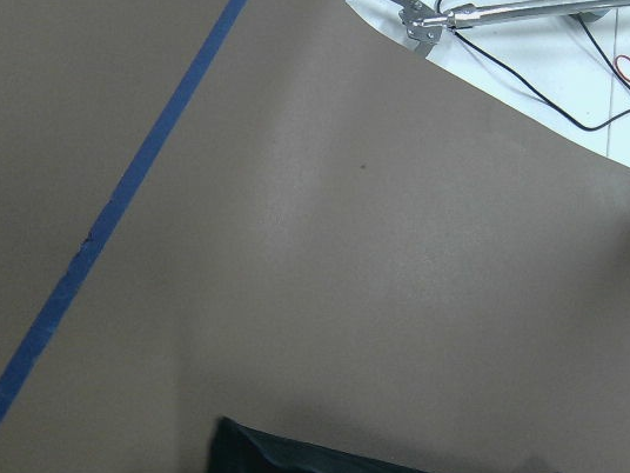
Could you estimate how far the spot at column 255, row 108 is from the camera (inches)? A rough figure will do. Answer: 14 in
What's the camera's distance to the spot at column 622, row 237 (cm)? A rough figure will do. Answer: 42 cm
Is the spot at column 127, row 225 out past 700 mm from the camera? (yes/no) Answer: no
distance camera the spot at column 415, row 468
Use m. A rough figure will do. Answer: 0.29 m
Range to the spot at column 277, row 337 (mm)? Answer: 293 mm
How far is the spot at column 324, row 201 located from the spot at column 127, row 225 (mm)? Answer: 117 mm
